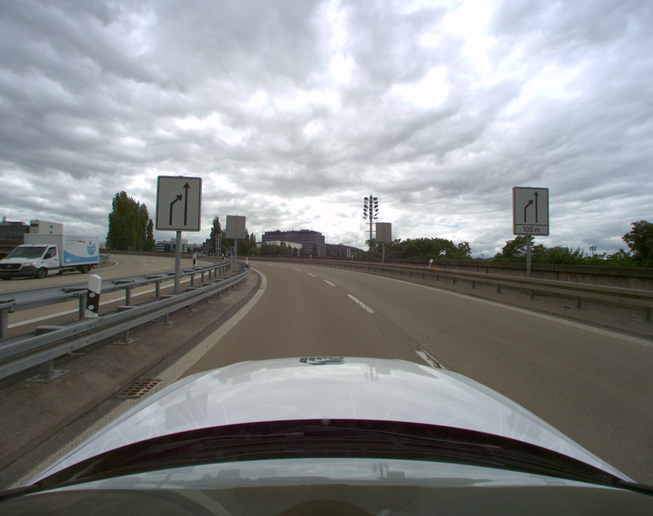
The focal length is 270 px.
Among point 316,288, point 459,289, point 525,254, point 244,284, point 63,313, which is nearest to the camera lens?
point 63,313

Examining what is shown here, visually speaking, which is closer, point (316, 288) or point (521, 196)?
point (521, 196)

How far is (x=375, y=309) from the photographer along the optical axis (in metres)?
7.43

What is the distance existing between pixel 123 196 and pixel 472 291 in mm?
82729

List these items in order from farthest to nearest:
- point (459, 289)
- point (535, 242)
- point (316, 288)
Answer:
point (535, 242), point (316, 288), point (459, 289)

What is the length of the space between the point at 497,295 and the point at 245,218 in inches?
593

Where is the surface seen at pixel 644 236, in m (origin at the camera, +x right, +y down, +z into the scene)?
(51.28, -3.47, 45.87)

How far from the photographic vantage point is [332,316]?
6.71 metres

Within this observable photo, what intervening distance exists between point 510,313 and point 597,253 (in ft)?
184

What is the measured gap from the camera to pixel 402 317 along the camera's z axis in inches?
254

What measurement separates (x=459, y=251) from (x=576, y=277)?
1554 inches

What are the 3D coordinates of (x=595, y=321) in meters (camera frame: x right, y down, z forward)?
(5.42, 1.26, 5.74)

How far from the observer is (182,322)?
5.92 metres

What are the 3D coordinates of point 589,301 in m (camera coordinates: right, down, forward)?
(7.05, 1.14, 7.61)

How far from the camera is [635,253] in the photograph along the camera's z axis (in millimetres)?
50828

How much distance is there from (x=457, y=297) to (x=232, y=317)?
273 inches

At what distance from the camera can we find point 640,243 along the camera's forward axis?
45818mm

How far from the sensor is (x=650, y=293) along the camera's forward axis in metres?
5.27

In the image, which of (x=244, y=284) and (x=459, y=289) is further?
(x=244, y=284)

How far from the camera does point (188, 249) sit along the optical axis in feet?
191

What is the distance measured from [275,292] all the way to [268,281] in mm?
5076

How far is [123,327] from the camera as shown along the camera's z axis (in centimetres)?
371

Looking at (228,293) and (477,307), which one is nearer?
(477,307)
